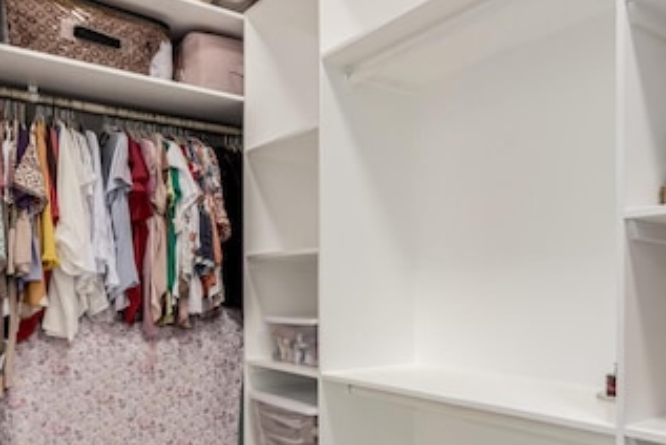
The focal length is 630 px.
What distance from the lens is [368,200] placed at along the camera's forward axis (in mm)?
2106

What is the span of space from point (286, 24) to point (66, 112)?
834mm

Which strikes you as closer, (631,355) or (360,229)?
(631,355)

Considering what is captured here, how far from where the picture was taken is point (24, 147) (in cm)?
222

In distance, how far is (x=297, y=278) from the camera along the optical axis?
255 centimetres

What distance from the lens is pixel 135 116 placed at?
2545 mm

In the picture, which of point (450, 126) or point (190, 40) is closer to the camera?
point (450, 126)

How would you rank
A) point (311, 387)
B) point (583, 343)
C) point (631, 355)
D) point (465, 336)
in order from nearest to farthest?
point (631, 355)
point (583, 343)
point (465, 336)
point (311, 387)

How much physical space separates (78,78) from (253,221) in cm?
71

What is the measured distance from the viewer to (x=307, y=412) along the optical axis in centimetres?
206

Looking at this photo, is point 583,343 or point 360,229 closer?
point 583,343

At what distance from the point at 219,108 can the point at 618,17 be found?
1.78 metres

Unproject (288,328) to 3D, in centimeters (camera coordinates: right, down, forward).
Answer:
(-15, 39, 232)

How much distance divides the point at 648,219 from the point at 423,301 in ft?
3.71

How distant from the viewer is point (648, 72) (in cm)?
112

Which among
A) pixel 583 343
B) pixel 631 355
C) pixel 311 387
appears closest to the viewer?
pixel 631 355

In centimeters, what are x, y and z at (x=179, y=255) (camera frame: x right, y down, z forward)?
(-51, 13, 235)

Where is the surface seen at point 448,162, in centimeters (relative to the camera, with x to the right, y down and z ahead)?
(39, -19, 207)

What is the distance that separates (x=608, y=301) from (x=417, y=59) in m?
0.95

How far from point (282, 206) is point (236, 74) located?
1.74ft

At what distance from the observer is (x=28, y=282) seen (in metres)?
2.18

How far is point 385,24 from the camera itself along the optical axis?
5.78 feet

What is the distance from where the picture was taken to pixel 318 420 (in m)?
2.00
